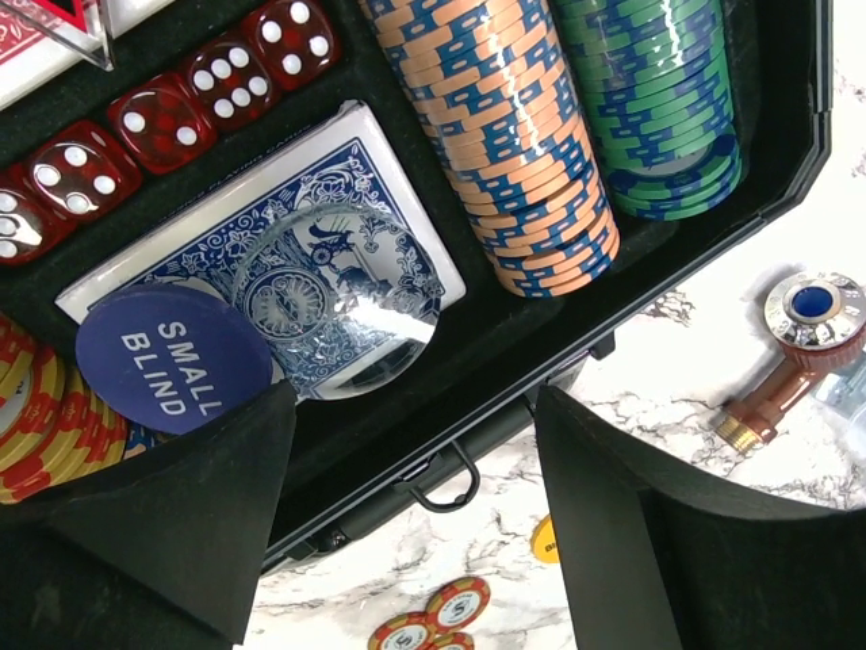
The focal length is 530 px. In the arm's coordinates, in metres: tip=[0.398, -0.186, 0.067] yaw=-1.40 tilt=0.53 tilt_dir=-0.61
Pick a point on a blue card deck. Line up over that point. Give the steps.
Blue card deck: at (395, 214)
Spot straight below the gripper: (398, 373)
Gap right in the picture ≈ 0.003 m
Gap up in the picture ≈ 0.047 m
Picture right, in the arm's axes = (cos(yaw), sin(yaw)) = (cos(-1.40), sin(-1.40)) = (0.170, -0.985)
Picture up, in the arm's axes = (-sin(yaw), cos(yaw)) = (0.985, 0.170)
Move = gap right * picture right + gap up * picture up = 0.003 * (0.170, -0.985) + 0.047 * (0.985, 0.170) = (0.047, 0.005) m
Target = tip + move = (0.398, -0.186) + (0.047, 0.005) = (0.445, -0.181) m
Length of the move = sqrt(0.047^2 + 0.005^2) = 0.047 m
Lined up before moving (within 0.02 m)? 0.047 >= 0.02, so no
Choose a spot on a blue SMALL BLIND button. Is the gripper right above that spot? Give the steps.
Blue SMALL BLIND button: at (169, 358)
Spot straight below the gripper: (398, 373)
Gap right in the picture ≈ -0.060 m
Gap up in the picture ≈ 0.017 m
Picture right, in the arm's axes = (cos(yaw), sin(yaw)) = (cos(-1.40), sin(-1.40)) = (0.170, -0.985)
Picture up, in the arm's axes = (-sin(yaw), cos(yaw)) = (0.985, 0.170)
Move = gap right * picture right + gap up * picture up = -0.060 * (0.170, -0.985) + 0.017 * (0.985, 0.170) = (0.007, 0.062) m
Target = tip + move = (0.398, -0.186) + (0.007, 0.062) = (0.405, -0.124) m
Length of the move = sqrt(0.007^2 + 0.062^2) = 0.062 m
Lined up (within 0.02 m)? 0.062 >= 0.02, so no
